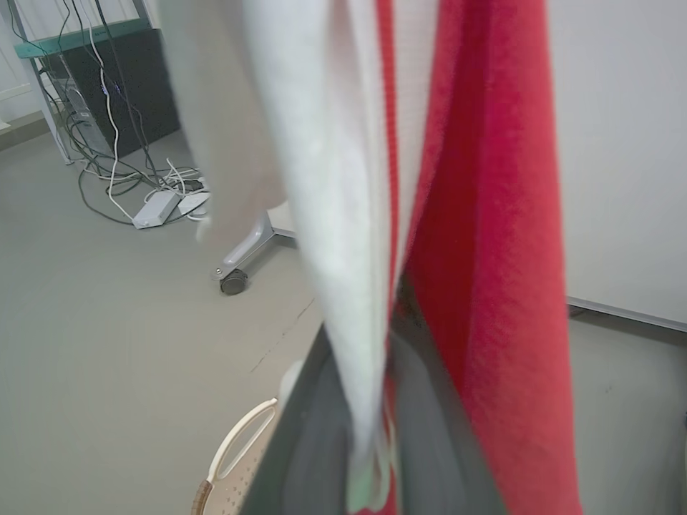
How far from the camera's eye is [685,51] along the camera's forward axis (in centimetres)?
34.4

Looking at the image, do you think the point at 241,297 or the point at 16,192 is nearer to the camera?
the point at 241,297

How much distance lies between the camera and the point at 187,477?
55.8cm

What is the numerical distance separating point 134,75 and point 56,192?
587 mm

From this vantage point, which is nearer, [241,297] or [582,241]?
[582,241]

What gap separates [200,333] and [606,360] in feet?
2.664

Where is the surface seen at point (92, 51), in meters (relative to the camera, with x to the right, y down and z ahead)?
(-0.930, -0.764, 1.335)

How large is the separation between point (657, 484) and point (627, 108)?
52.4 centimetres

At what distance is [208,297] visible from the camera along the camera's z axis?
874mm

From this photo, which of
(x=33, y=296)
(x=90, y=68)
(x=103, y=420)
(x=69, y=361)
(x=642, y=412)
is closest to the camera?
(x=642, y=412)

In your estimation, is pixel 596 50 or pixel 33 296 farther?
pixel 33 296

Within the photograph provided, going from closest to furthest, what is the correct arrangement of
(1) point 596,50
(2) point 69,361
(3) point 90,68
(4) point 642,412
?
(1) point 596,50
(4) point 642,412
(2) point 69,361
(3) point 90,68

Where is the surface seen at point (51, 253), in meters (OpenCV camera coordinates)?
(-0.882, -0.012, 1.115)

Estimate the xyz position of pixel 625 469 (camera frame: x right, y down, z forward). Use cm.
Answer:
(41.1, 31.2, 46.0)

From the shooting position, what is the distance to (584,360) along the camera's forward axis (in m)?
0.600

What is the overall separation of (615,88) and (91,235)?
1.389 metres

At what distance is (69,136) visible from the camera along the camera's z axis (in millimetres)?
1671

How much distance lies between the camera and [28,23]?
1269mm

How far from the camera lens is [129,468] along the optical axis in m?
0.581

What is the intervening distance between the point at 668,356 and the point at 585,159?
42.7 centimetres

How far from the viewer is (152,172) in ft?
4.834

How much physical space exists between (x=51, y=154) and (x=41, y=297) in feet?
4.335

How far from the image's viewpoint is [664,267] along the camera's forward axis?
1.630 ft
